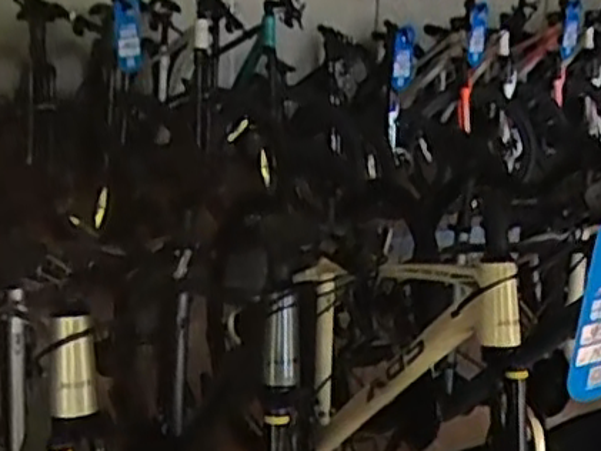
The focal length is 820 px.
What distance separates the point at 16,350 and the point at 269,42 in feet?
5.34

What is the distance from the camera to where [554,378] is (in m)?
1.82

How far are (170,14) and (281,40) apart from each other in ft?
1.30

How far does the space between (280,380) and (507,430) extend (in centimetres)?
35.4

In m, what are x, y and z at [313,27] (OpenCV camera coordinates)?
(0.045, -0.690, 2.868)

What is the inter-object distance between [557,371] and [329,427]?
0.54 m

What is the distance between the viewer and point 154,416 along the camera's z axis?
60.77 inches

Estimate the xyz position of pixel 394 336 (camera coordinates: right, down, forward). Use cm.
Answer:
(24.6, 28.9, 214.7)

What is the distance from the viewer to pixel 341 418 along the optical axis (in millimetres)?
1603

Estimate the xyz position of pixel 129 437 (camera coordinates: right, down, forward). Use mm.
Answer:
(-317, 393, 1526)

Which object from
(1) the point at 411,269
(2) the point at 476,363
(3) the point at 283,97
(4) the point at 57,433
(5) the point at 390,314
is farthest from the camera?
(3) the point at 283,97

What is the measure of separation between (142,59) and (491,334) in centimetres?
196.7

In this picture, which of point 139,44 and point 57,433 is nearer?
point 57,433

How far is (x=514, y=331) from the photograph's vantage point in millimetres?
1146

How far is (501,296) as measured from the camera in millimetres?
1140

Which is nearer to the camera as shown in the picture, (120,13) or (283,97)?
(120,13)

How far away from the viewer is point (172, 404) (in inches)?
61.83

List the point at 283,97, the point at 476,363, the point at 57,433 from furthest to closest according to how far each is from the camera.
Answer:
the point at 283,97 → the point at 476,363 → the point at 57,433

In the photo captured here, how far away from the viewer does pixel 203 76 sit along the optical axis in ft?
9.18

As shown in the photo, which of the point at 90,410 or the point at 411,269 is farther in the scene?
the point at 411,269

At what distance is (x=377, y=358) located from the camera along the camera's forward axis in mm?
1795

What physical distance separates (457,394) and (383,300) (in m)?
0.35

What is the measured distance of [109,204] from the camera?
104.96 inches
